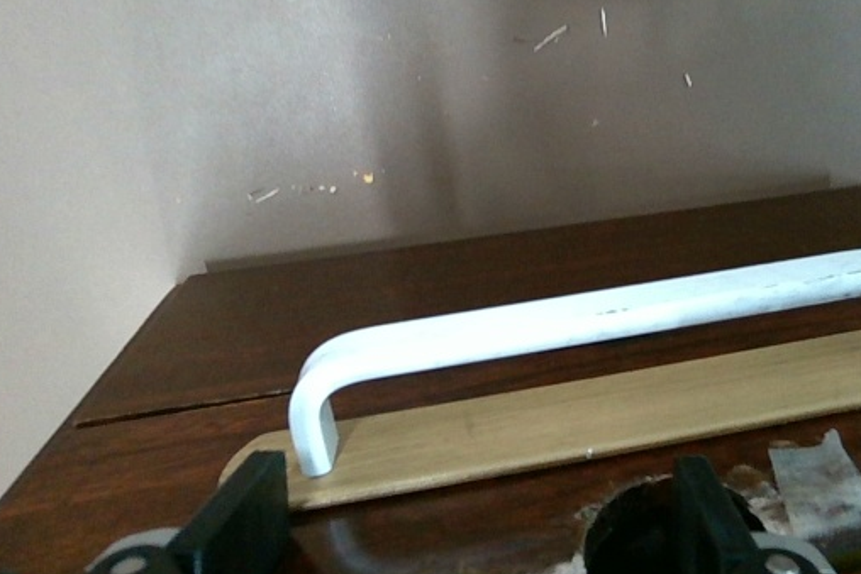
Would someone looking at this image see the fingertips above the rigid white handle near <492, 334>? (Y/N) N
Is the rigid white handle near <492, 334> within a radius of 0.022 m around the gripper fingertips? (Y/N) N
